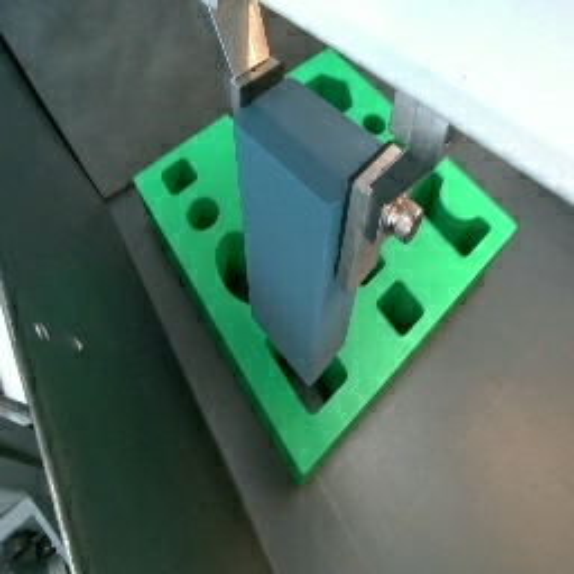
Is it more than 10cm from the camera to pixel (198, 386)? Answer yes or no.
yes

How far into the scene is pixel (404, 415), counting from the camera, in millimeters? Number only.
274

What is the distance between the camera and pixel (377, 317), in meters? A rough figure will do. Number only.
0.25

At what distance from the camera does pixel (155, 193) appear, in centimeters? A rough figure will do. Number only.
30

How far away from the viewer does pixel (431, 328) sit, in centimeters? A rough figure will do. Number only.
25

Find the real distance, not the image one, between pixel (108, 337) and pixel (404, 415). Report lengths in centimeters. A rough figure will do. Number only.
22

